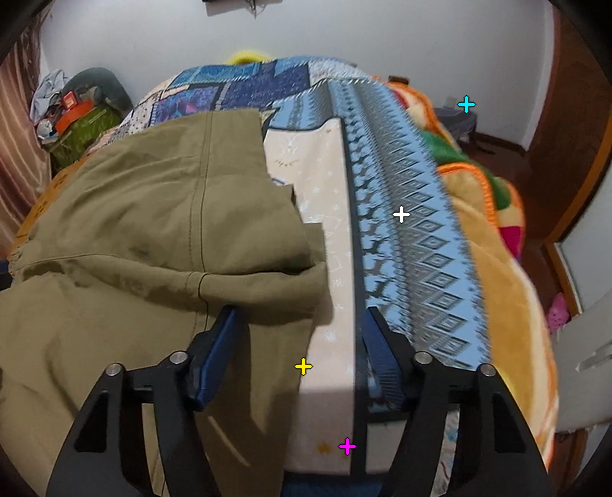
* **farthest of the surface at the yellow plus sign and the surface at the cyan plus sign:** the surface at the cyan plus sign
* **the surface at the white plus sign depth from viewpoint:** 0.167 m
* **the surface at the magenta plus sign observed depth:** 0.084 m
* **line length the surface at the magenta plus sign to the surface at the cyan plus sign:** 1.844 m
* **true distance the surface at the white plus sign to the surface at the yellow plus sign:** 0.128 m
